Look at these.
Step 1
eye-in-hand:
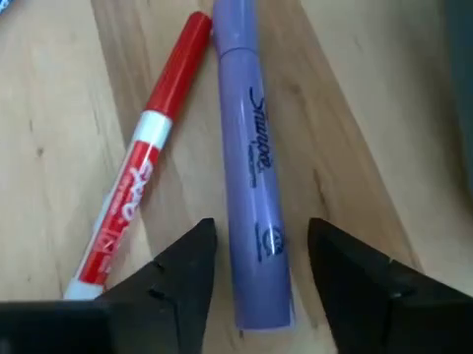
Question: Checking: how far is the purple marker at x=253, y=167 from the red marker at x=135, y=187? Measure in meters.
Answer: roughly 0.039 metres

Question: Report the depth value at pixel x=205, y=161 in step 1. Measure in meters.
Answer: 0.112 metres.

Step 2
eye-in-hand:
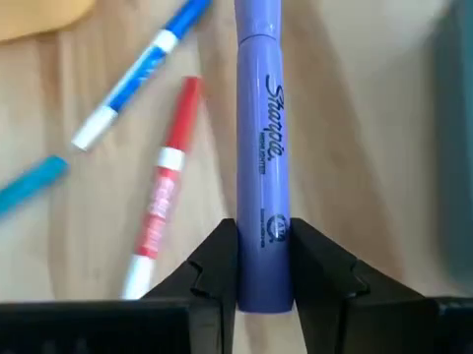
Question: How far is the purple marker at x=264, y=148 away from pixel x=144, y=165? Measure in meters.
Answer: I'd say 0.106 metres.

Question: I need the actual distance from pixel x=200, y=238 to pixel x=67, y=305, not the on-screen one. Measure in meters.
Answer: They're about 0.138 metres apart.

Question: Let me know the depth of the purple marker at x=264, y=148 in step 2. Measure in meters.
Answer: Looks like 0.098 metres.

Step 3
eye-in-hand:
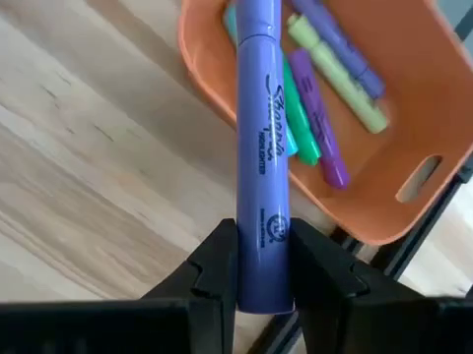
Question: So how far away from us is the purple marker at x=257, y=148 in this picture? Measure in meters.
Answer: About 0.099 metres from the camera.

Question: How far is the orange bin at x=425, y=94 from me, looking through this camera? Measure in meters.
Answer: 0.259 metres.

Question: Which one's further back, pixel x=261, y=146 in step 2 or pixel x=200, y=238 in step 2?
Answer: Pixel x=200, y=238 in step 2 lies farther out.

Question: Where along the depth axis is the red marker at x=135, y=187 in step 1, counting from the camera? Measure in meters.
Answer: Close to 0.102 metres.

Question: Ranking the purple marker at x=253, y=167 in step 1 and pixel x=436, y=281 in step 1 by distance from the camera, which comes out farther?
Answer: It's the purple marker at x=253, y=167 in step 1.

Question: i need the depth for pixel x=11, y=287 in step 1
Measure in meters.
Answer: The depth is 0.100 metres.

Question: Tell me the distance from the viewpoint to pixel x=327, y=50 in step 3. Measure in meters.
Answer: The depth is 0.257 metres.

